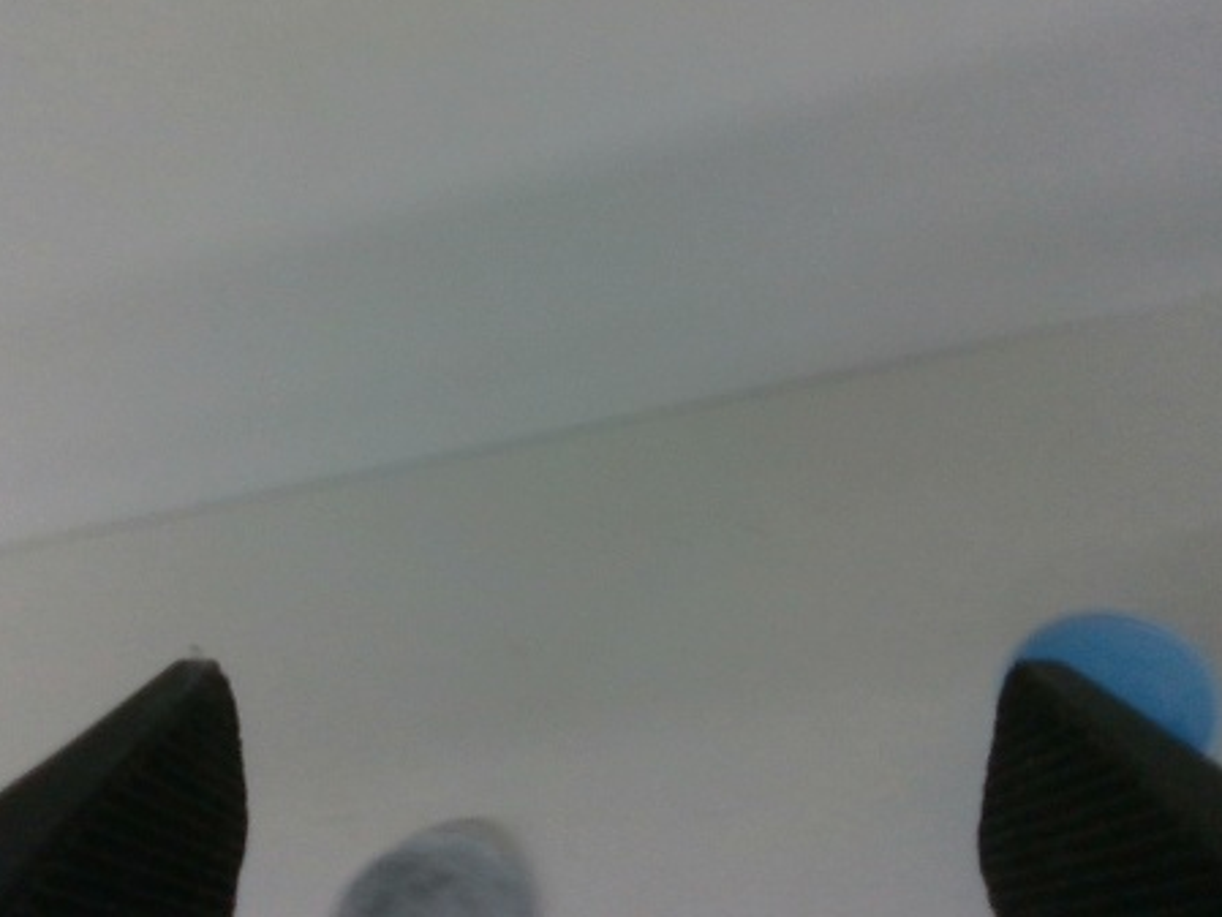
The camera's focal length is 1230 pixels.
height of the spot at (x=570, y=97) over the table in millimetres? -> It's 206 millimeters up.
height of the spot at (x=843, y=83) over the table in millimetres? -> It's 175 millimeters up.
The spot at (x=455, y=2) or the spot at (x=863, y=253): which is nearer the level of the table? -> It's the spot at (x=863, y=253).
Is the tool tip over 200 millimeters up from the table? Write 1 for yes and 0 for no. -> 1
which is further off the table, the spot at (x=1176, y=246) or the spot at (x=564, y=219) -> The spot at (x=564, y=219) is higher.
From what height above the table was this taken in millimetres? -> The camera is at 485 millimeters.
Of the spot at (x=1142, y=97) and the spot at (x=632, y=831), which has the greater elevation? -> The spot at (x=1142, y=97) is higher.
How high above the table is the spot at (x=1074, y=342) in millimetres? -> It's 0 millimeters up.
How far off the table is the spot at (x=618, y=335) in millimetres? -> It's 64 millimeters up.
